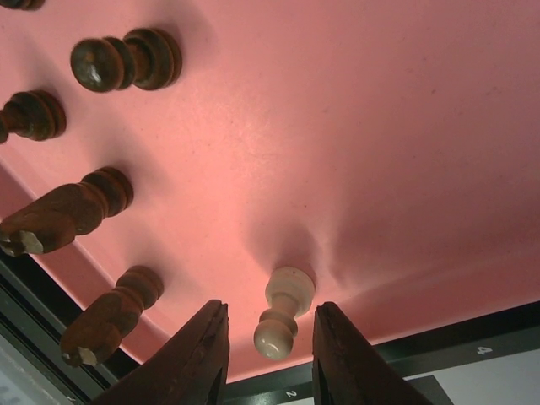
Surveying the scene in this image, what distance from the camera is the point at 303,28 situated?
0.254ft

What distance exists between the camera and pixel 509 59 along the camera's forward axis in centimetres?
6.9

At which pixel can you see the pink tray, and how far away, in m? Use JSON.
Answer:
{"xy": [354, 126], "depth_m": 0.084}

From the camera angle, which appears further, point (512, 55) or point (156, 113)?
point (156, 113)

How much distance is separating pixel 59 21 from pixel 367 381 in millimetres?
119

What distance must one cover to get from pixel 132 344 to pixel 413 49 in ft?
0.469

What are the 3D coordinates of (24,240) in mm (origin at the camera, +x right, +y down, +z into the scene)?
(-62, 10, 83)

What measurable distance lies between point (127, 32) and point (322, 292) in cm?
9.7

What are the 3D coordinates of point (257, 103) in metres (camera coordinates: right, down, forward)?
(-0.003, -0.026, 0.088)

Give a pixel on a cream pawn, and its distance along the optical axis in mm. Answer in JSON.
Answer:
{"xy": [284, 311], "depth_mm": 96}

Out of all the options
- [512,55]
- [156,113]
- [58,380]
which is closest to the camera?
[512,55]

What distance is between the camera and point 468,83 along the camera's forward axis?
0.073 meters

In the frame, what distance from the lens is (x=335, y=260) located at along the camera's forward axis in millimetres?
102

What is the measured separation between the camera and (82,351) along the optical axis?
99 mm

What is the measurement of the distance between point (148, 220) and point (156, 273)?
0.078 feet

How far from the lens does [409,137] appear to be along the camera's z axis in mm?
81

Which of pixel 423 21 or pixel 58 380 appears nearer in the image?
pixel 423 21

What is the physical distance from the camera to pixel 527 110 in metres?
0.072

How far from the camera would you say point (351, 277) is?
103mm
